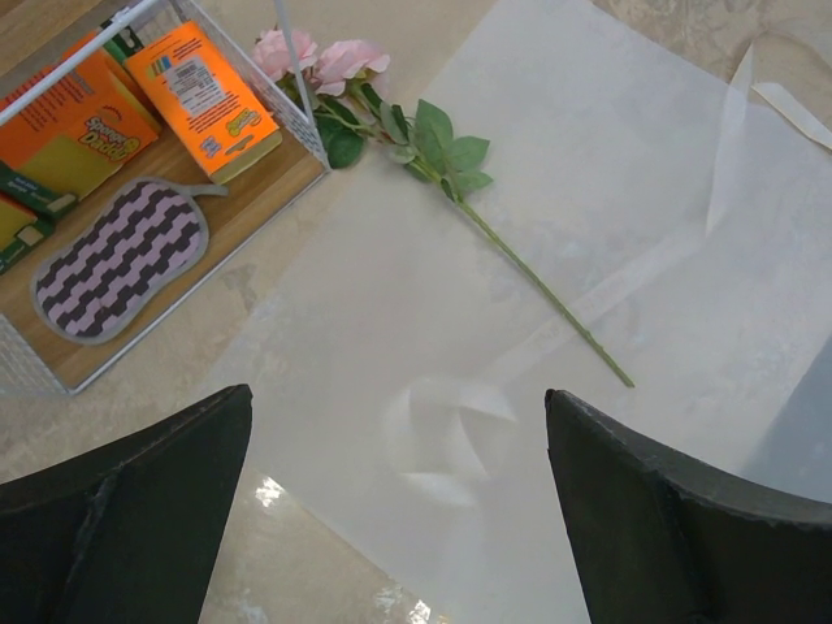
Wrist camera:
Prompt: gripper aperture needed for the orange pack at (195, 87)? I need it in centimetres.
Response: ~6.9 centimetres.

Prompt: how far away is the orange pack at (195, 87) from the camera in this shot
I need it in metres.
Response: ~0.420 metres.

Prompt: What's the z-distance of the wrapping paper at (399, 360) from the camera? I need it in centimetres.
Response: ~44.9 centimetres.

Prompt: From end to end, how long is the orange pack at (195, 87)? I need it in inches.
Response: ~5.0 inches.

